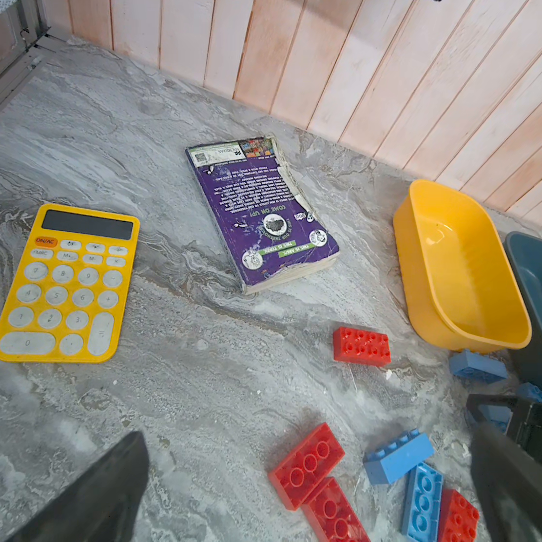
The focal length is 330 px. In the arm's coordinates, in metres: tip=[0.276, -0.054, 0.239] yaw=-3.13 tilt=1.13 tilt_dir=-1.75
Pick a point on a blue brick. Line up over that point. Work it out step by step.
Blue brick: pixel (388, 463)
Where the gripper would land: (202, 491)
Gap right in the picture: about 0.162 m
Gap up in the picture: about 0.019 m
Picture right, in the arm's axes = (cos(yaw), sin(yaw)) = (cos(-3.13), sin(-3.13)) = (-1.000, -0.012)
Picture up, in the arm's axes = (-sin(yaw), cos(yaw)) = (0.012, -1.000)
Move = gap right * picture right + gap up * picture up = 0.162 * (-1.000, -0.012) + 0.019 * (0.012, -1.000) = (-0.162, -0.021) m
Target = tip + move = (0.276, -0.054) + (-0.162, -0.021) = (0.114, -0.075) m
Distance to move = sqrt((-0.162)^2 + (-0.021)^2) = 0.163 m
Lined up before moving (within 0.02 m)? 0.163 >= 0.02, so no
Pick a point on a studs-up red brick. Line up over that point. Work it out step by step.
Studs-up red brick: pixel (359, 345)
Where the gripper would land: (202, 491)
Gap right in the picture: about 0.145 m
Gap up in the picture: about 0.126 m
Picture right, in the arm's axes = (cos(yaw), sin(yaw)) = (cos(-3.13), sin(-3.13)) = (-1.000, -0.012)
Picture up, in the arm's axes = (-sin(yaw), cos(yaw)) = (0.012, -1.000)
Move = gap right * picture right + gap up * picture up = 0.145 * (-1.000, -0.012) + 0.126 * (0.012, -1.000) = (-0.143, -0.128) m
Target = tip + move = (0.276, -0.054) + (-0.143, -0.128) = (0.133, -0.182) m
Distance to move = sqrt((-0.143)^2 + (-0.128)^2) = 0.192 m
Lined up before moving (within 0.02 m)? 0.192 >= 0.02, so no
